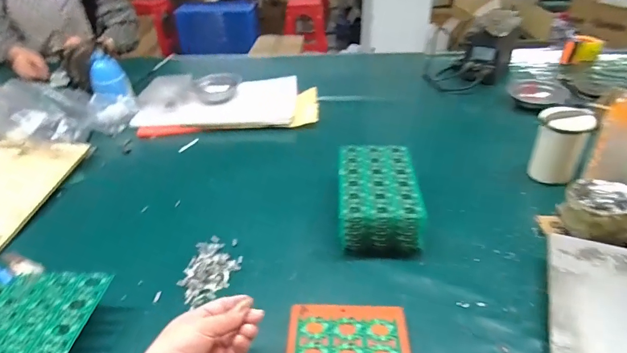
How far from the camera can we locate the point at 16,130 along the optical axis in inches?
34.62

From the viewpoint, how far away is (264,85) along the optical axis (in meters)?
1.084

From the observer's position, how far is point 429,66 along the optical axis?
127.4 cm

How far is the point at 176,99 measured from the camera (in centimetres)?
100.2

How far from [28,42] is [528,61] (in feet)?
6.049

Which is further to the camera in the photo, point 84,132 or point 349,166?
point 84,132

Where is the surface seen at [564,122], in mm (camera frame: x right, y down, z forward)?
(428, -93, 658)

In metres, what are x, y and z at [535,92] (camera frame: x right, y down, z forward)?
(0.583, -0.221, 1.013)

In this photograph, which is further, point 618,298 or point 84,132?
point 84,132

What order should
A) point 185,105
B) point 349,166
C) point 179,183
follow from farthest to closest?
point 185,105 > point 179,183 > point 349,166

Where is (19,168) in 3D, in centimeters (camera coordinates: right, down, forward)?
(-59.8, -1.6, 78.5)

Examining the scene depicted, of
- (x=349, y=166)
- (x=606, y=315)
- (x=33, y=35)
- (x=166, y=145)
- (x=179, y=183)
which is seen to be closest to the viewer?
(x=606, y=315)

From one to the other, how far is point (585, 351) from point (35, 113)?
112.8 cm

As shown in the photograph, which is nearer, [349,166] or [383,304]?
[383,304]

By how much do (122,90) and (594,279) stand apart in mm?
1090

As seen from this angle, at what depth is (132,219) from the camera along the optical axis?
68.9 cm

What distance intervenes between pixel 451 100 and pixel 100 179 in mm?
911

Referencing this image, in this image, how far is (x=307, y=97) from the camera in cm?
101.1

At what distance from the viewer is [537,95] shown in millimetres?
999

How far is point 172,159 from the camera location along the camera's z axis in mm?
837

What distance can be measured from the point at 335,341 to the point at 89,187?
598 millimetres

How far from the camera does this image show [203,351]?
376mm

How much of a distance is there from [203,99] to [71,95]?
38.3 cm
